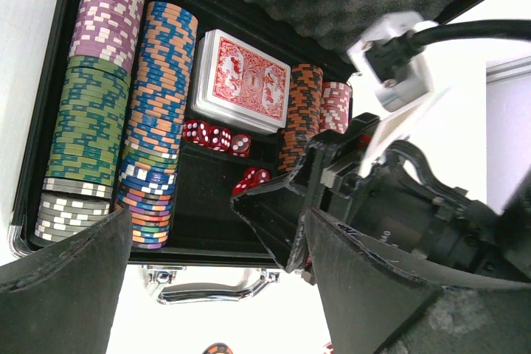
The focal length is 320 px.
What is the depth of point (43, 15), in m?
0.217
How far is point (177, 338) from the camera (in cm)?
26.0
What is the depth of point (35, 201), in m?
0.181
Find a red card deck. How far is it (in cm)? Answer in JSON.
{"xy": [243, 81], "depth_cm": 27.4}
